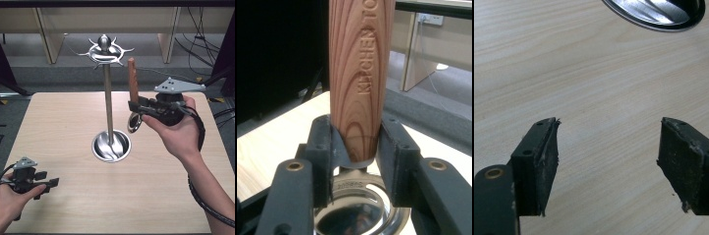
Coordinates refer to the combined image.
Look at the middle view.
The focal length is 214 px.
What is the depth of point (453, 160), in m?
0.465
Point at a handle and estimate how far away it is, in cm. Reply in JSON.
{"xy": [360, 73], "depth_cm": 8.2}
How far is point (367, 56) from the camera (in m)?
0.080
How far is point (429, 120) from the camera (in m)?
1.576
